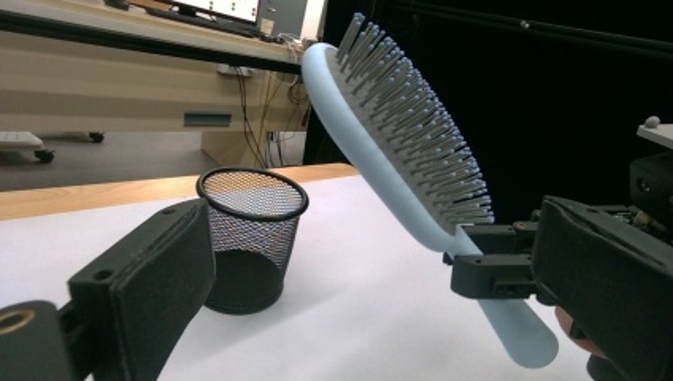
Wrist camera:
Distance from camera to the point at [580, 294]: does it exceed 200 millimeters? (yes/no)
no
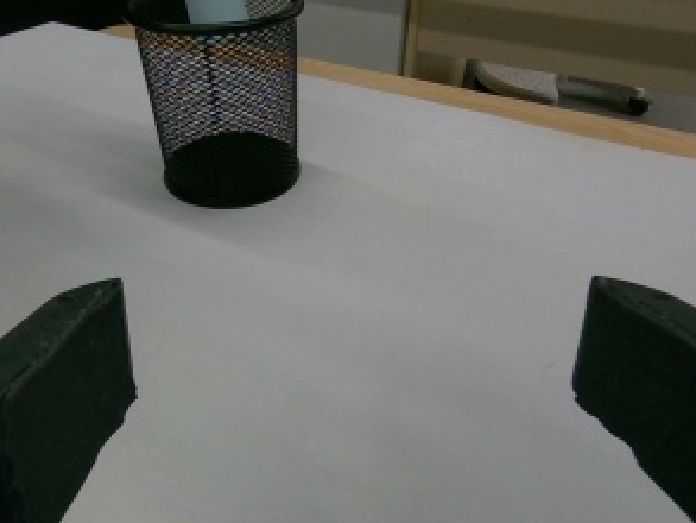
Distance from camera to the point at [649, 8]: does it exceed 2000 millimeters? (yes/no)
no
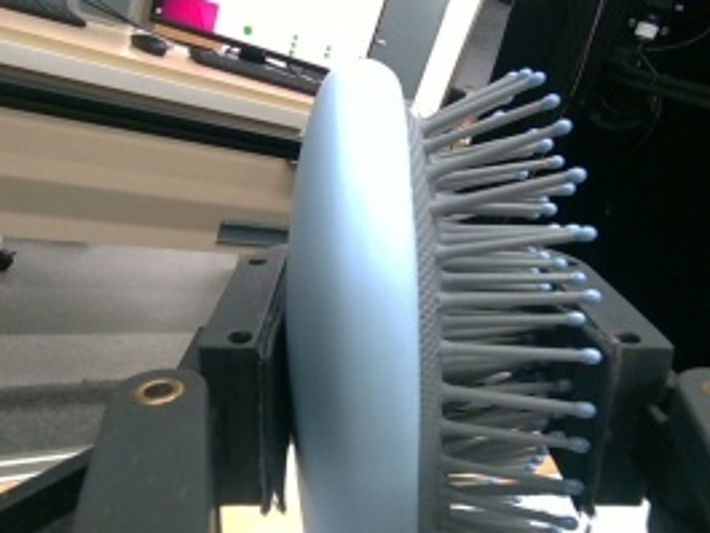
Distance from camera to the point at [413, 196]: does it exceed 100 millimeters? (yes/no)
no
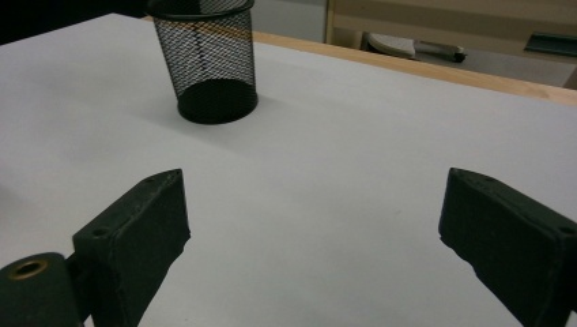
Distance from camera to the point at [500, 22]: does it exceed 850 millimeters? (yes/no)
yes
